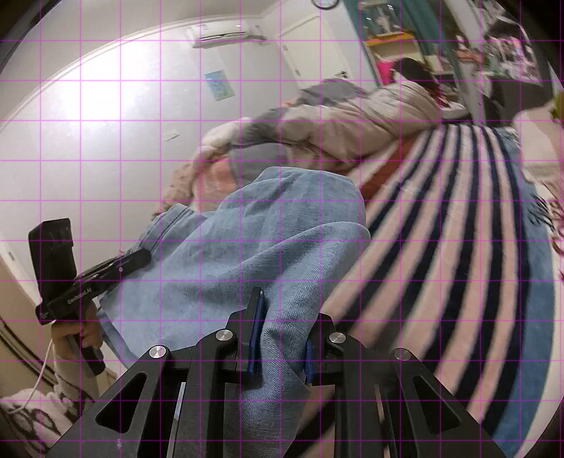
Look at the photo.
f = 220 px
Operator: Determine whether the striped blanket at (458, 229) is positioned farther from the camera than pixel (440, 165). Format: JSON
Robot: {"answer": false}
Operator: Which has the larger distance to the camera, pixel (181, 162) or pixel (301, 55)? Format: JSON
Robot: {"answer": "pixel (301, 55)"}
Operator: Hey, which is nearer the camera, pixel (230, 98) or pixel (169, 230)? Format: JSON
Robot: {"answer": "pixel (169, 230)"}
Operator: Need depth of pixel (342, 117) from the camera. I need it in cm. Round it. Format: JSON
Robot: {"answer_cm": 65}
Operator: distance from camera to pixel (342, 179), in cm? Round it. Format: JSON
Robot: {"answer_cm": 14}
